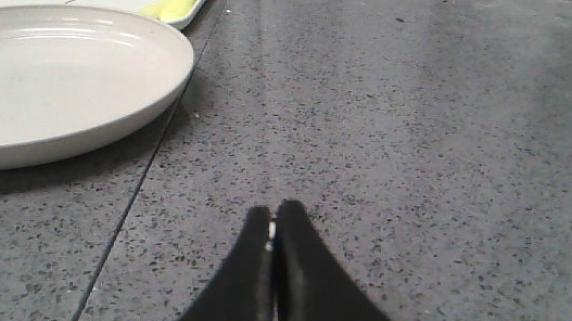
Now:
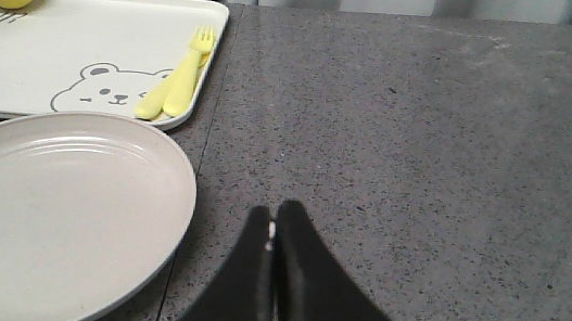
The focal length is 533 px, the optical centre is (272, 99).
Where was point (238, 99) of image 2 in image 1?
[238, 20]
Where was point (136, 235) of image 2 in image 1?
[126, 104]
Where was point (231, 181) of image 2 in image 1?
[231, 73]
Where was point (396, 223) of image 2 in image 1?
[410, 106]
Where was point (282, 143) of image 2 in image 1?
[286, 50]
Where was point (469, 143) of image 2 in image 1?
[483, 56]
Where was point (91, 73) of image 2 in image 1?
out of view
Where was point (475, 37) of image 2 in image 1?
out of view
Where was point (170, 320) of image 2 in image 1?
[163, 167]
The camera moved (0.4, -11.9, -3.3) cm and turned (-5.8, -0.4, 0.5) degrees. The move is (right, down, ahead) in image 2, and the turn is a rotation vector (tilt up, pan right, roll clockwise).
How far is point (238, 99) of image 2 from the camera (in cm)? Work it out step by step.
Match in image 1: (238, 20)
Lens distortion: small
Corrected for the turn = (238, 20) rotated by (5.8, 0.4, -0.5) degrees = (240, -36)
Disparity in y = -36 - 99 = -135 px
Pixels from centre = -36 - 99 = -135 px
Depth = (focal length · move down - pixels from centre · move ahead) / disparity = (533 · (-11.9) - (-135) · (-3.3)) / (-135) = (-6342.7 - 445.5) / (-135) = -6788.2 / (-135) = 50.3 cm
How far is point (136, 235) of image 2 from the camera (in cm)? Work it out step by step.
Match in image 1: (126, 104)
Lens distortion: small
Corrected for the turn = (126, 104) rotated by (5.8, 0.4, -0.5) degrees = (129, 51)
Disparity in y = 51 - 235 = -184 px
Pixels from centre = 51 - 99 = -48 px
Depth = (focal length · move down - pixels from centre · move ahead) / disparity = (533 · (-11.9) - (-48) · (-3.3)) / (-184) = (-6342.7 - 158.4) / (-184) = -6501.1 / (-184) = 35.3 cm
